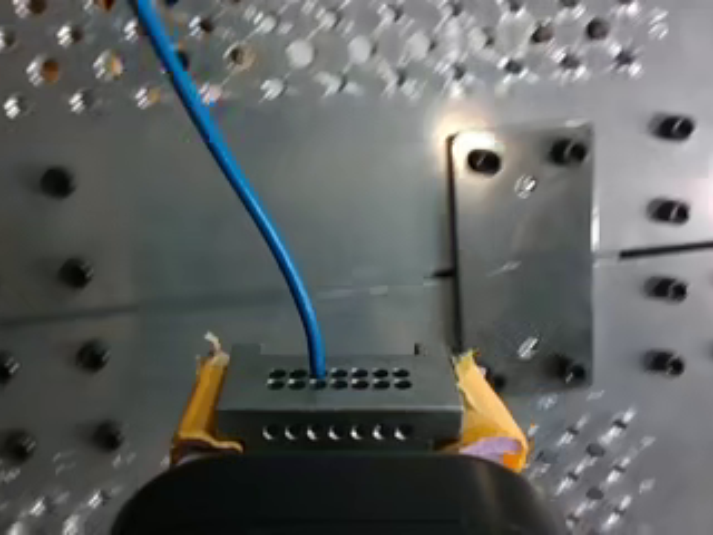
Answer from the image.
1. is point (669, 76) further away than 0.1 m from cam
yes
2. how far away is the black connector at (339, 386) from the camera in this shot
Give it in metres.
around 0.117 m
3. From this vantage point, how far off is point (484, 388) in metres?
around 0.123 m
